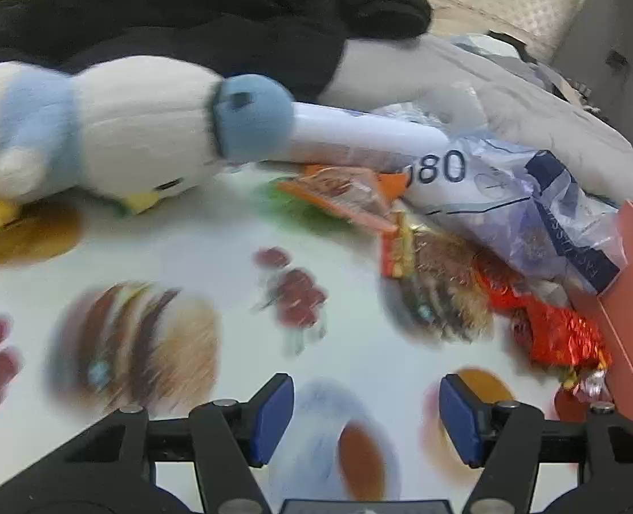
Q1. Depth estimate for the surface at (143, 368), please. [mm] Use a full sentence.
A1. Measured from the camera, the surface at (143, 368) is 214 mm away.

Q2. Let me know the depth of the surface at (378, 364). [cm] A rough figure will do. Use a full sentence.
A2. From the lens, the surface at (378, 364) is about 26 cm away.

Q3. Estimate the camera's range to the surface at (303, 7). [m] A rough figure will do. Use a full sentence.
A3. The camera sees the surface at (303, 7) at a depth of 0.53 m.

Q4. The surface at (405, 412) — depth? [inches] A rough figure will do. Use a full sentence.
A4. The surface at (405, 412) lies at roughly 9 in from the camera.

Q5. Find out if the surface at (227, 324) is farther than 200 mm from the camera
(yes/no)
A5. yes

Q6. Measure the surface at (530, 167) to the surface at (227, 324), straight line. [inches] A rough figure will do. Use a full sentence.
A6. The estimated distance from the surface at (227, 324) to the surface at (530, 167) is 11 in.

